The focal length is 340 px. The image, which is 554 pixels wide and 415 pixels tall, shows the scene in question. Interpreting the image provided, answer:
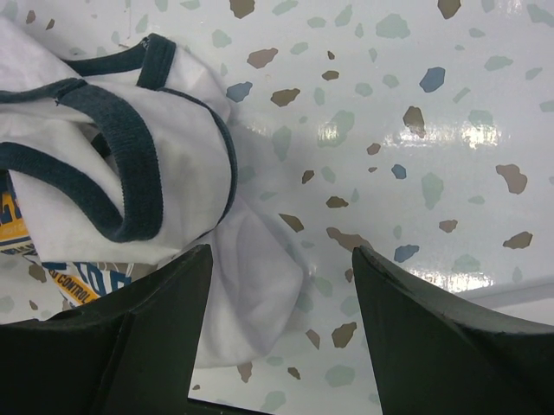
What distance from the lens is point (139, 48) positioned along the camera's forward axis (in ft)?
0.77

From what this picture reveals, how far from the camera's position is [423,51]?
0.20 m

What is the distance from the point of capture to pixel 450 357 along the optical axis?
64mm

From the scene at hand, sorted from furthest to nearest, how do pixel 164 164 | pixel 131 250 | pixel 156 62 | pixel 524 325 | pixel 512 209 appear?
pixel 156 62 > pixel 512 209 > pixel 131 250 > pixel 164 164 > pixel 524 325

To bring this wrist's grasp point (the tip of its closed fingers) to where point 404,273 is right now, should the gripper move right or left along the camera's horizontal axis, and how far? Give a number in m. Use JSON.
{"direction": "right", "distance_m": 0.040}

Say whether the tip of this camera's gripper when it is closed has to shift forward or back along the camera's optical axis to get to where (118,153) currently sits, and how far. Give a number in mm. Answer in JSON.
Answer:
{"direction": "back", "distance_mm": 22}

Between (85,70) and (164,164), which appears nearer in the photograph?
(164,164)

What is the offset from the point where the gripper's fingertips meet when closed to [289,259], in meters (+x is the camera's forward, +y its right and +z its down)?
(0.072, 0.005, 0.013)

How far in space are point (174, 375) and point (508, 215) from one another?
0.628 feet

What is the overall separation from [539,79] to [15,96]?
28.0 cm

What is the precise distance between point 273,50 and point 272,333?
0.18 m

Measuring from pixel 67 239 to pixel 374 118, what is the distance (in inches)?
7.24

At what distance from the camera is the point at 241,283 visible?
0.677 feet

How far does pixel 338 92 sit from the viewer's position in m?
0.21

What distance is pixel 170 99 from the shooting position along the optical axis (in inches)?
6.37

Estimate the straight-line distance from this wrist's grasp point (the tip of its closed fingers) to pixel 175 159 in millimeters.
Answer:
60

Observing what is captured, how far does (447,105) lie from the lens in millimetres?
198

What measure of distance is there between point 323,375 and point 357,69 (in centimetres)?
19.7

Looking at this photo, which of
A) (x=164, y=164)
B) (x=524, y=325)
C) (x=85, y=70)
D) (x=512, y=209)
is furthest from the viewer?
(x=85, y=70)

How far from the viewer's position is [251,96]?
22.6 centimetres

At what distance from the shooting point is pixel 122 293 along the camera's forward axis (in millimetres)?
91

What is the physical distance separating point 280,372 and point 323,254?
8.7cm

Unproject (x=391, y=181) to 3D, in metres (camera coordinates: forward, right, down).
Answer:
(0.207, 0.066, -0.019)

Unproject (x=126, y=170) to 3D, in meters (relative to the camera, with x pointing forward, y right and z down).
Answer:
(0.129, -0.060, -0.016)

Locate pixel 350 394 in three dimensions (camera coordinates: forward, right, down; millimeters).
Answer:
(219, 43, 118)

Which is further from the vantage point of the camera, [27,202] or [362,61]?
[362,61]

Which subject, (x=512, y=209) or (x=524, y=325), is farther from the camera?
(x=512, y=209)
